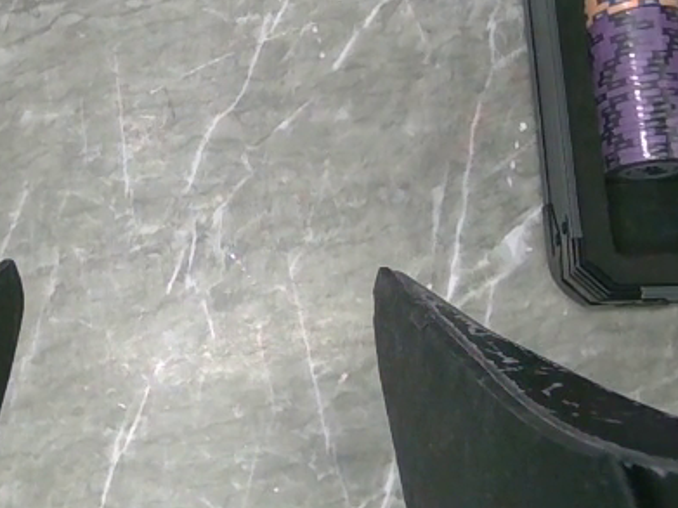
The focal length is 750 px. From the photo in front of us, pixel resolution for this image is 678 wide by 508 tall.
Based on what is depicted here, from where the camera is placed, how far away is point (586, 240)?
33.7cm

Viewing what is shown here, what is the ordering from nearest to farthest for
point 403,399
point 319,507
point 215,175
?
point 403,399, point 319,507, point 215,175

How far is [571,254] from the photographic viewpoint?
0.338m

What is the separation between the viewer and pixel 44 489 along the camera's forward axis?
0.380m

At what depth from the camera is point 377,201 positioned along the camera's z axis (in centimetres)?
39.5

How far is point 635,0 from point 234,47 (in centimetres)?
19.9

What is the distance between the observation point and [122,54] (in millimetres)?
411

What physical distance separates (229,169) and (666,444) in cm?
34.6

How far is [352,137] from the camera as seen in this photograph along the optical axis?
400mm

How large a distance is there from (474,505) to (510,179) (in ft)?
1.033

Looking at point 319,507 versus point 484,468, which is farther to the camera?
point 319,507

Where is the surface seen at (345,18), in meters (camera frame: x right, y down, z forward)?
(0.003, -0.130, 0.410)

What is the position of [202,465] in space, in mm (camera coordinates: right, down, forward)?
(-70, 106, 380)

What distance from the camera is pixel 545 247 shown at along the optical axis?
1.278 feet

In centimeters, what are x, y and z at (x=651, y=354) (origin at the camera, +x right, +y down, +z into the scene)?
(14.4, 4.6, 38.1)

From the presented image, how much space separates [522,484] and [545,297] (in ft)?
1.036

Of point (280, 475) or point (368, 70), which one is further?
point (368, 70)

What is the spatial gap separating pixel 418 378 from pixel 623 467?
59 millimetres

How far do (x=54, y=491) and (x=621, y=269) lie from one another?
0.292 m

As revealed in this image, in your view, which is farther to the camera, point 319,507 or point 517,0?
point 517,0

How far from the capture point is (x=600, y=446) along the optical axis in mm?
69

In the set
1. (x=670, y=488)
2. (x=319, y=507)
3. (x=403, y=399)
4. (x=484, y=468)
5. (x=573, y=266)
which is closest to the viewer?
(x=670, y=488)

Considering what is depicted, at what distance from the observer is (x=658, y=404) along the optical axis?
1.240ft
